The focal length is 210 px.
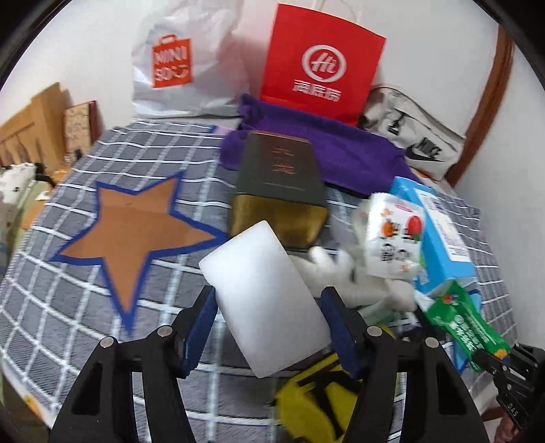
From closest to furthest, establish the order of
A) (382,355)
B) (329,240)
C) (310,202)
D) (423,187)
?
(382,355) < (310,202) < (329,240) < (423,187)

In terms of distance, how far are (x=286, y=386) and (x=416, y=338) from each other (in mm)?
144

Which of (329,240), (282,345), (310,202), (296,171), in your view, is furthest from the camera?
(329,240)

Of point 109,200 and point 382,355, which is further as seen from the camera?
point 109,200

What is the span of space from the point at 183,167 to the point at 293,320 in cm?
23.6

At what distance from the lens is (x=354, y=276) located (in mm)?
172

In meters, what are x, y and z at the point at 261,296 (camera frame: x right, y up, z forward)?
(-0.004, -0.031, 0.107)

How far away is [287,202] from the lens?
0.154 metres

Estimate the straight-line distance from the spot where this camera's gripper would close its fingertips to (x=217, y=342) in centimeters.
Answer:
5.7

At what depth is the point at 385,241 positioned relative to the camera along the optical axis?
0.442 feet

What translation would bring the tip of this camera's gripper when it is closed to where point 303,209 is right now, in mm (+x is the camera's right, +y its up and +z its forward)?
(27, 56, 29)

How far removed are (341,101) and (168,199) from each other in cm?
38.9

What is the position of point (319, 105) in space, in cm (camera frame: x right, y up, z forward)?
(10.7, 27.8, 37.2)

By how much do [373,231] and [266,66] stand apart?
390mm

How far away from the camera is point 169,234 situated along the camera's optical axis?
0.604ft

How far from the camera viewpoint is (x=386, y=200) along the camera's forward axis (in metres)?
0.136

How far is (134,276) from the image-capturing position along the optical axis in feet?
0.493

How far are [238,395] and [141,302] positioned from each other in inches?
4.03

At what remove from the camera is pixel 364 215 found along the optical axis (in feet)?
0.533

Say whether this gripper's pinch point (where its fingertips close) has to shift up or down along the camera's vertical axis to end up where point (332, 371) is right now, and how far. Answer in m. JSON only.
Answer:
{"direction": "down", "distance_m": 0.057}

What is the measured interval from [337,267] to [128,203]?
0.752 ft

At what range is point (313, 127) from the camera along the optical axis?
0.393 meters

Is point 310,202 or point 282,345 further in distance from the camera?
point 310,202

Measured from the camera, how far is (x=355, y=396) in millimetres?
112

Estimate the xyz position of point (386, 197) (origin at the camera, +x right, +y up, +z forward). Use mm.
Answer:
(87, 29, 137)

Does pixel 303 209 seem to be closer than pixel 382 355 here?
No

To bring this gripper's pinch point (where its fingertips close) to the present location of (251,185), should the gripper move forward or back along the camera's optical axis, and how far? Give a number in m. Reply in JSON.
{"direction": "forward", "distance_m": 0.026}
